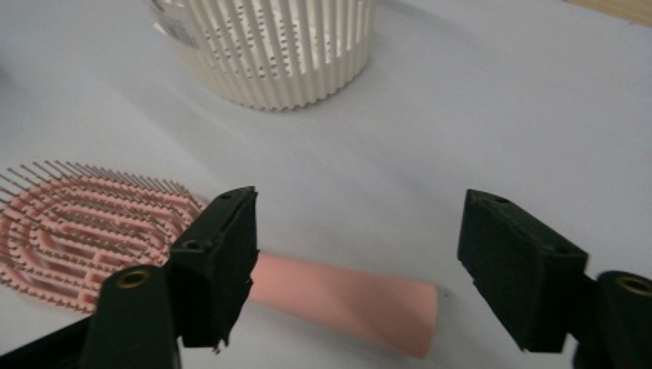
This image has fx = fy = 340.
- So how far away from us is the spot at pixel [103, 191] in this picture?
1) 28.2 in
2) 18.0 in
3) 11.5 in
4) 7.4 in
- 4
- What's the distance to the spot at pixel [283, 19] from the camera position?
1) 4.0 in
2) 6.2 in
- 2
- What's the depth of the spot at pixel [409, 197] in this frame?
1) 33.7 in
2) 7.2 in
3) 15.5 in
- 2
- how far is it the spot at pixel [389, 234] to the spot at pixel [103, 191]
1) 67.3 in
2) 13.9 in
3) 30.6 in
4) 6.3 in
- 4
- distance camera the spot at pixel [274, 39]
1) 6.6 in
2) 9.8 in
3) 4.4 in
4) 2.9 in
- 1
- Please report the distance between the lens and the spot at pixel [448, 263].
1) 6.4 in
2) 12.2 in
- 1
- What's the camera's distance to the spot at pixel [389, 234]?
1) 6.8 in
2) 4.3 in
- 1
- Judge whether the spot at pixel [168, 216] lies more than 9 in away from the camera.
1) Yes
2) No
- 2
